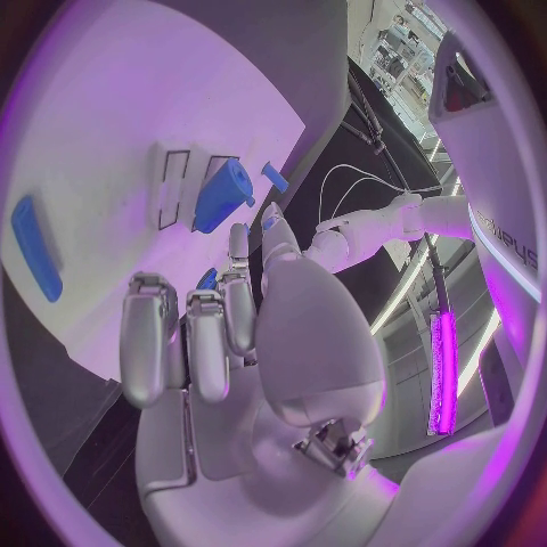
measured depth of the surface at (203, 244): 0.219m.
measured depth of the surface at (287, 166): 0.337m.
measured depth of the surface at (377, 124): 0.428m.
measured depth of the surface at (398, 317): 2.720m.
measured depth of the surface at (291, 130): 0.214m.
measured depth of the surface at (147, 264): 0.127m.
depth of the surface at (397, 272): 0.943m.
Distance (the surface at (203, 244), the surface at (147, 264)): 0.099m.
